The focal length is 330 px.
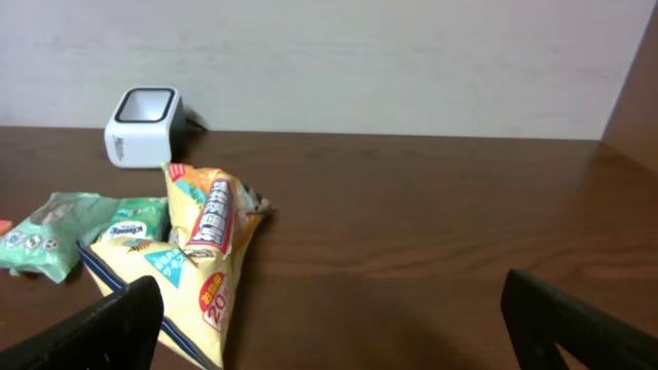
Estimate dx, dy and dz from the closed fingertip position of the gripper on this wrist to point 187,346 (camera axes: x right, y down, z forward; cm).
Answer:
(-9.2, 7.4, 12.5)

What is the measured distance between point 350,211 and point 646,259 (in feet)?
1.019

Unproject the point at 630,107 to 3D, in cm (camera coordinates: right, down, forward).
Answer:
(50.6, -12.6, 54.9)

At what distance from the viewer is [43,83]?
0.558m

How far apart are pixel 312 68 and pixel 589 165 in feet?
1.528

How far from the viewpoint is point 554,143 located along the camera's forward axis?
1.929 feet

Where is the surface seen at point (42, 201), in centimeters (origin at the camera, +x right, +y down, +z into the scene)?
(-34.7, 2.3, 40.5)

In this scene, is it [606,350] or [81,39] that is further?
[81,39]

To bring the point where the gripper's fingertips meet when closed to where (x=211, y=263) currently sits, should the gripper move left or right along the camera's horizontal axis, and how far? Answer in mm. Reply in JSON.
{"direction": "left", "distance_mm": 79}

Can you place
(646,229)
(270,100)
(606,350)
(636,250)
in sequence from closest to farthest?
(606,350) → (636,250) → (646,229) → (270,100)

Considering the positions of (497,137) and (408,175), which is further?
(497,137)

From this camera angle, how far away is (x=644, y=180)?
0.483 m

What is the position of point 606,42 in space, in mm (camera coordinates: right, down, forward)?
(444, -224, 524)

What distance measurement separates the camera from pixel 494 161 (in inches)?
20.61

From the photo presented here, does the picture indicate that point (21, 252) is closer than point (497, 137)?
Yes

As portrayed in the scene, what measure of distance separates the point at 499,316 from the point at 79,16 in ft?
2.223

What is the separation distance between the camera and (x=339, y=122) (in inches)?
23.40

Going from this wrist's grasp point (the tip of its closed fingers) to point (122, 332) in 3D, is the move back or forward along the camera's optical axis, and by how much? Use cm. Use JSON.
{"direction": "back", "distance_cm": 2.0}

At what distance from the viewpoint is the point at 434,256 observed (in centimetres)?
33.9

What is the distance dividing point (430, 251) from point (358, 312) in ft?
0.366

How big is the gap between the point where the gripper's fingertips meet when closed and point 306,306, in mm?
204

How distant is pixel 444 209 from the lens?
41.1 cm

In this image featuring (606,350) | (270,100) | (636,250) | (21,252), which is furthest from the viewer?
(270,100)

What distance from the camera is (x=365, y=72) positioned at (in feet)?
1.799

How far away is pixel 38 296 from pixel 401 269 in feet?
1.067

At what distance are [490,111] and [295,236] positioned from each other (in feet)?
1.416

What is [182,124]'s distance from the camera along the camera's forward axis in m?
0.542
